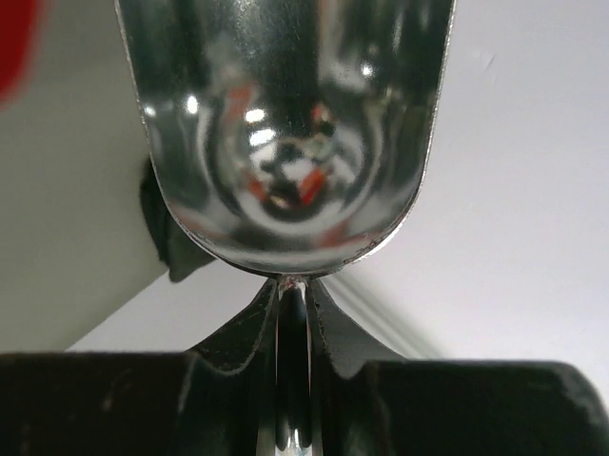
Taking the surface at [130, 141] as the reference, the surface at [532, 303] is farther away by 131 millimetres.
Taking the surface at [28, 164] as the reference, the surface at [15, 348] is farther away by 139 millimetres.
Taking the surface at [94, 277] as the reference, the surface at [367, 279] is farther away by 222 millimetres.
The range from the camera to the surface at [181, 306] is 572 millimetres.
A string stretched from the surface at [28, 164] to the surface at [15, 348] would measure 245 millimetres.
